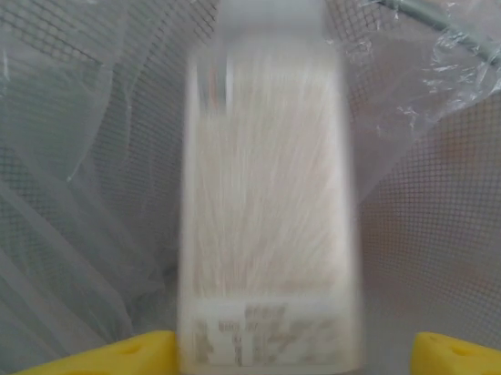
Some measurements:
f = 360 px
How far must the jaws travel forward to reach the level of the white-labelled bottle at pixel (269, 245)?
0.008 m
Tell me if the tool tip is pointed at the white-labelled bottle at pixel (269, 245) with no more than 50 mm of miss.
yes
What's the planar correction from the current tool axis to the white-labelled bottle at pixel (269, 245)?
left: 0.007 m, up: 0.027 m
